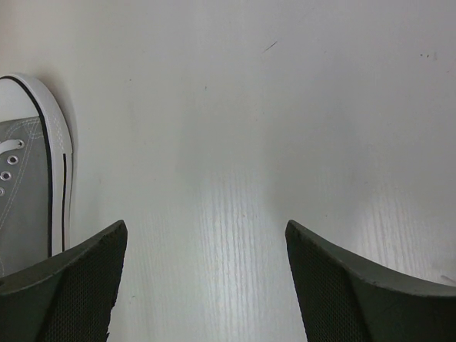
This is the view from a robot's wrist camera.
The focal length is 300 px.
What is the lateral distance, with direction, from the gripper tips to the shoe at (18,176), in centimeters? Roughly is fine. The sideways correction needed to align the end effector with the shoe at (18,176) is 18 cm to the left.
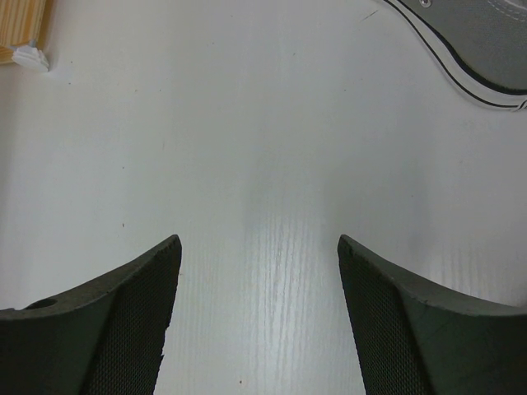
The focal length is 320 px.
What is the lateral distance, with direction, from the gripper tips to the shoe at (474,37), in centimeters? Roughly is fine. The sideways correction needed to align the end effector with the shoe at (474,37) is 13 cm to the right.
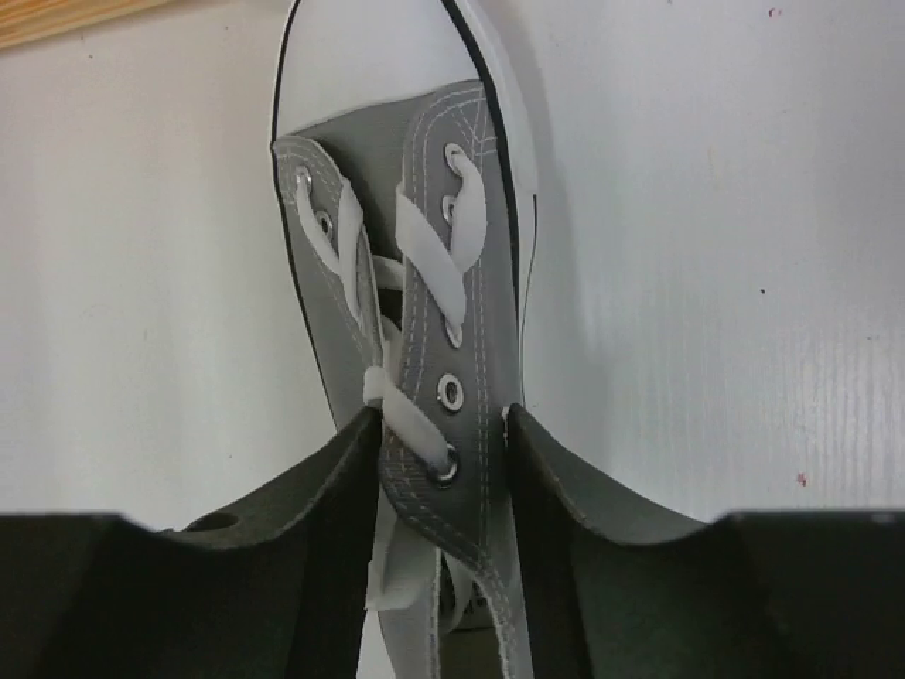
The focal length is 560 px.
What is the lateral distance, with direction, from the gripper tips to the shoe at (406,169), in centimeters? Roughly is fine. The sideways correction needed to align the end effector with the shoe at (406,169) is 1 cm to the left.
